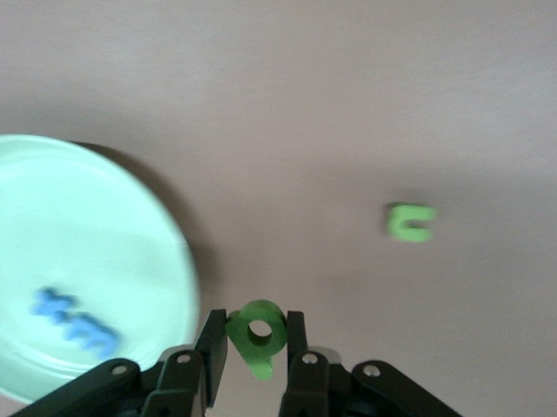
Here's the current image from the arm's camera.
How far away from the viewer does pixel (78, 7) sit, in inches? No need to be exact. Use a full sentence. From where the picture was taken, pixel (78, 7) is about 9 in away.
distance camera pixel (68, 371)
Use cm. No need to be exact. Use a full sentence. Looking through the camera, pixel (68, 371) is about 27 cm away.
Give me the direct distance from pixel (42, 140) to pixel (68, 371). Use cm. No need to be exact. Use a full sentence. The distance separating pixel (42, 140) and pixel (68, 371) is roughly 18 cm.
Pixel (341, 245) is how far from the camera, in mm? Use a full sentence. From the lens, pixel (341, 245) is about 242 mm away.
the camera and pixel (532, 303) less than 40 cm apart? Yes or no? Yes.
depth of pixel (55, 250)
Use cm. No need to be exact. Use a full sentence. From where the picture was taken, pixel (55, 250) is about 25 cm away.
